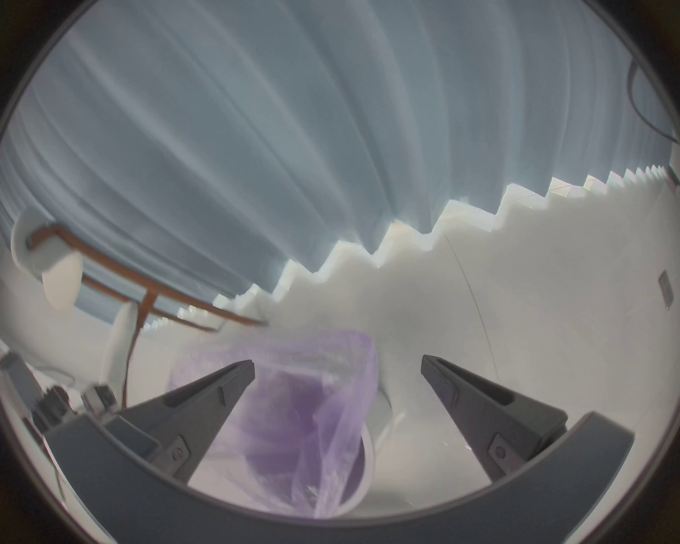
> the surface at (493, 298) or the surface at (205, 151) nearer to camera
the surface at (205, 151)
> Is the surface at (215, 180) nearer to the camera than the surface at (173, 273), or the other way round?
the surface at (215, 180)
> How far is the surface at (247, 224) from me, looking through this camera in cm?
approximately 51.6 cm
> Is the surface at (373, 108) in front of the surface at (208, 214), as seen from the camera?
yes
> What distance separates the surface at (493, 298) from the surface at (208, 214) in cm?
approximately 74.3 cm
